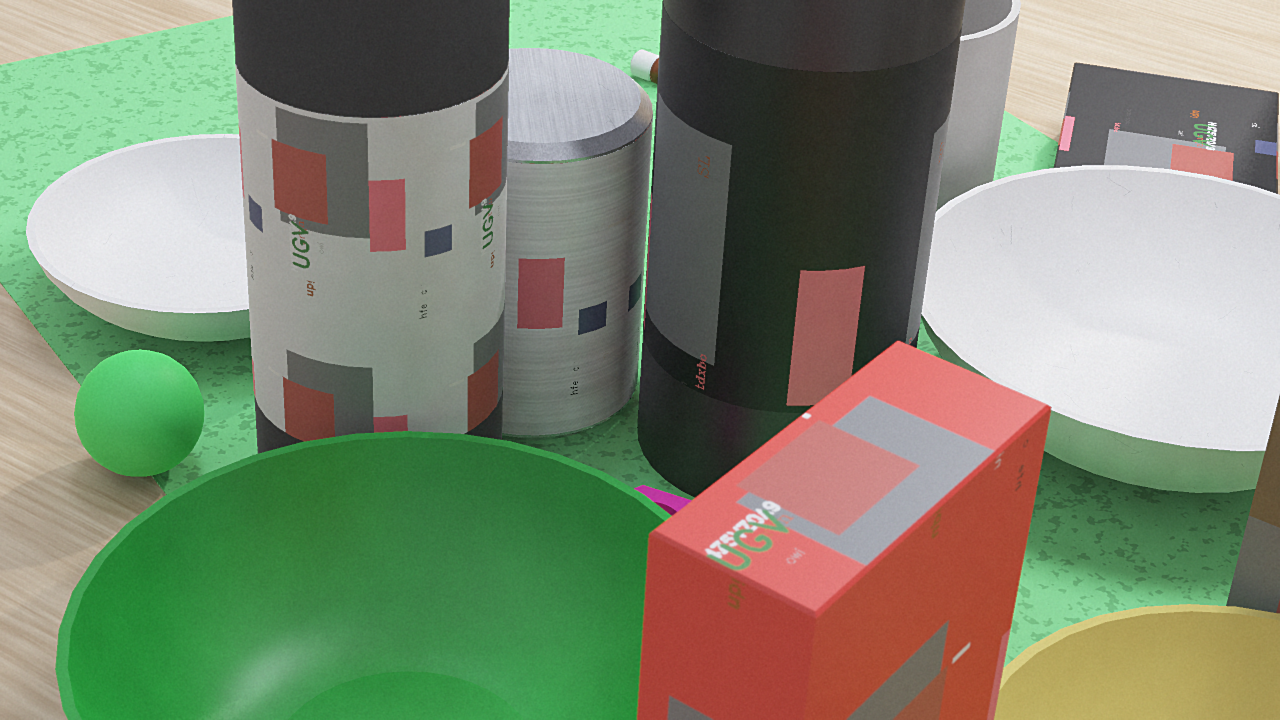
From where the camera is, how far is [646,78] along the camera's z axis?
3.099 feet

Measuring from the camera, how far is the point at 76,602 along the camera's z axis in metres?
0.565

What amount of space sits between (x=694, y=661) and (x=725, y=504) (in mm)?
31

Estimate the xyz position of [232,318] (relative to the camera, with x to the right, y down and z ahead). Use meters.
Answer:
(-0.134, -0.014, 0.726)

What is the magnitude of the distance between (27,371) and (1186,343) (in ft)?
1.324

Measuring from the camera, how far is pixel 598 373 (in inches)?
28.08

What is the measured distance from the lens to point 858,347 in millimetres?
665

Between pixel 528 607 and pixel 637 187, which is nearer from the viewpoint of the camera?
pixel 528 607

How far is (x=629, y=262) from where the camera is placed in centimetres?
70.1

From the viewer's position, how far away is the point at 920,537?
425mm

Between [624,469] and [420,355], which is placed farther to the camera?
[624,469]

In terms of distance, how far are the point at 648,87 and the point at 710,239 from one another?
12.03 inches

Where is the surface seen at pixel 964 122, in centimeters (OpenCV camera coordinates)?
(11.5, -8.4, 78.2)

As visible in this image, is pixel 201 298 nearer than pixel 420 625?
No

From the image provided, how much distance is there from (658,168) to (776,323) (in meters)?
0.059

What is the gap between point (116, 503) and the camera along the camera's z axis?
0.685 metres

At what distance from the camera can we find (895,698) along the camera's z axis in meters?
0.447
